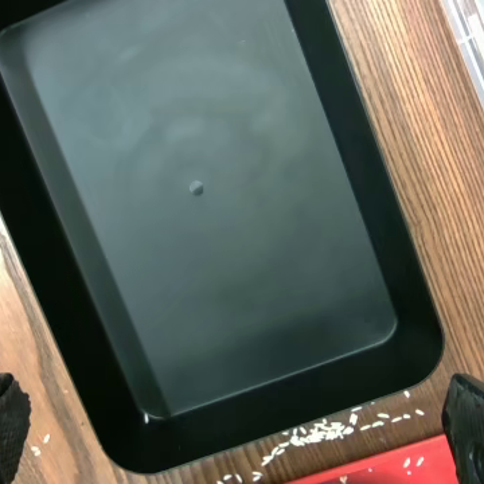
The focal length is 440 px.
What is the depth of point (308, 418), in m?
0.231
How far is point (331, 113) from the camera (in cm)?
24.3
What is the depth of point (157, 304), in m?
0.262
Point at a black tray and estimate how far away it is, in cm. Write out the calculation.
Location: (164, 116)
Edge pixels: (18, 248), (368, 124)
Apparent size = sqrt((368 - 18)^2 + (248 - 124)^2) = 371 px
Real size ≈ 19.1 cm
Depth = focal length * real size / apparent size = 440 * 19.1 / 371 = 22.7 cm
